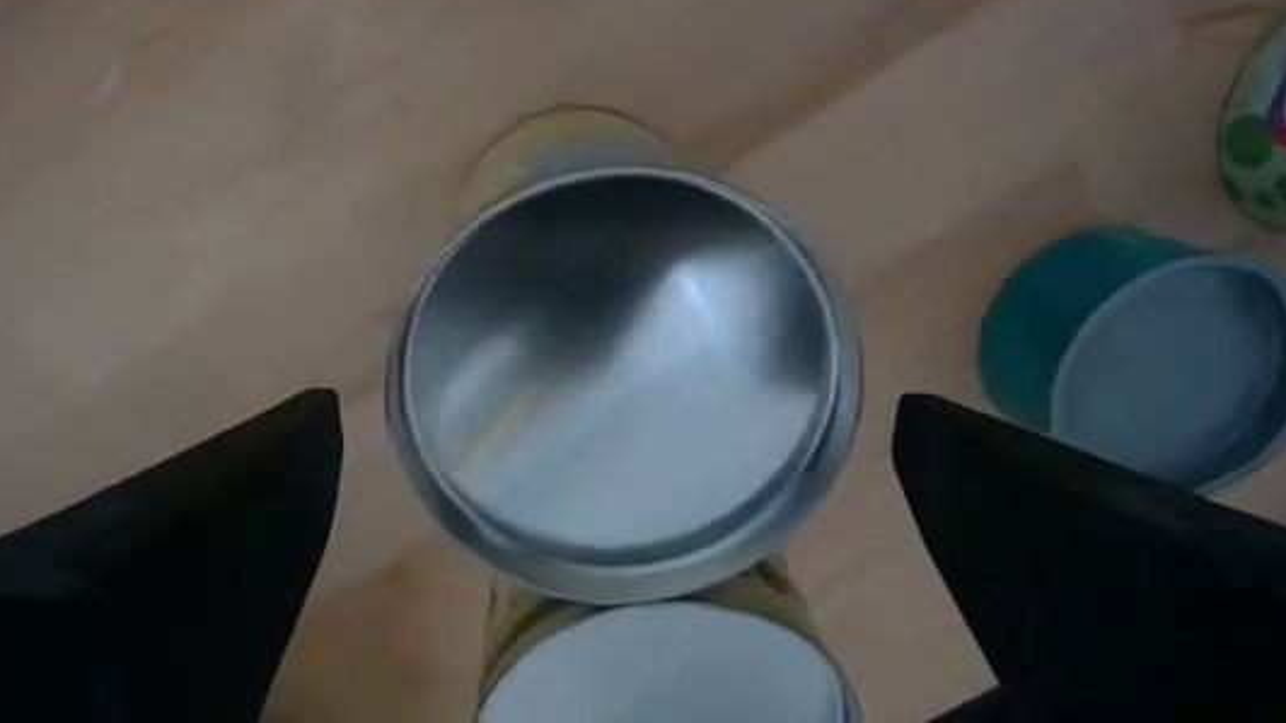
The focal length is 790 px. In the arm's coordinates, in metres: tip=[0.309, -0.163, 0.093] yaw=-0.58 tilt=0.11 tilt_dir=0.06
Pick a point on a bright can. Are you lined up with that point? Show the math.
Bright can: at (622, 346)
Where the gripper would land: (622, 403)
Gap right in the picture ≈ 0.000 m
Gap up in the picture ≈ 0.009 m
Picture right, in the arm's axes = (cos(yaw), sin(yaw)) = (cos(-0.58), sin(-0.58)) = (0.836, -0.548)
Picture up, in the arm's axes = (-sin(yaw), cos(yaw)) = (0.548, 0.836)
Move = gap right × picture right + gap up × picture up = 0.000 × (0.836, -0.548) + 0.009 × (0.548, 0.836) = (0.005, 0.008) m
Target = tip + move = (0.309, -0.163) + (0.005, 0.008) = (0.314, -0.155) m
Distance to move = √(0.005² + 0.008²) = 0.009 m
Lined up (within 0.02 m)? 0.009 < 0.02, so yes
